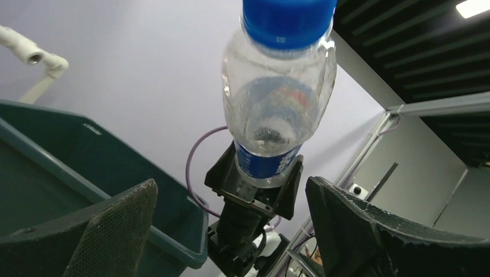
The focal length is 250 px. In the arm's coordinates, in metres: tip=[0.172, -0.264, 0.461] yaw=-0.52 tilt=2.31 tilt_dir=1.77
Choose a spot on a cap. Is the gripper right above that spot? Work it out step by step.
Cap: at (286, 24)
Going straight down, the gripper lands at: (235, 180)
Error right in the picture: about -0.013 m, after correcting for the viewing angle (in raw pixels, the point is right of the landing spot)
Error up in the picture: about -0.082 m, after correcting for the viewing angle (in raw pixels, the point is above the landing spot)
Picture right, in the arm's axes = (cos(yaw), sin(yaw)) = (cos(-0.52), sin(-0.52)) = (0.868, -0.497)
Picture up, in the arm's axes = (-sin(yaw), cos(yaw)) = (0.497, 0.868)
Move = error right * picture right + error up * picture up = -0.013 * (0.868, -0.497) + (-0.082) * (0.497, 0.868) = (-0.052, -0.065) m
Target = tip + move = (0.172, -0.264) + (-0.052, -0.065) = (0.120, -0.329) m
Length of the move = sqrt((-0.052)^2 + (-0.065)^2) = 0.083 m
Lined up (within 0.02 m)? 0.083 >= 0.02, so no
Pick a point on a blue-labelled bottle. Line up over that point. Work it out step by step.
Blue-labelled bottle: at (279, 63)
Going straight down, the gripper lands at: (235, 180)
Error right in the picture: about -0.010 m, after correcting for the viewing angle (in raw pixels, the point is right of the landing spot)
Error up in the picture: about -0.062 m, after correcting for the viewing angle (in raw pixels, the point is above the landing spot)
Picture right, in the arm's axes = (cos(yaw), sin(yaw)) = (cos(-0.52), sin(-0.52)) = (0.868, -0.497)
Picture up, in the arm's axes = (-sin(yaw), cos(yaw)) = (0.497, 0.868)
Move = error right * picture right + error up * picture up = -0.010 * (0.868, -0.497) + (-0.062) * (0.497, 0.868) = (-0.039, -0.049) m
Target = tip + move = (0.172, -0.264) + (-0.039, -0.049) = (0.133, -0.313) m
Length of the move = sqrt((-0.039)^2 + (-0.049)^2) = 0.063 m
Lined up already (within 0.02 m)? 0.063 >= 0.02, so no
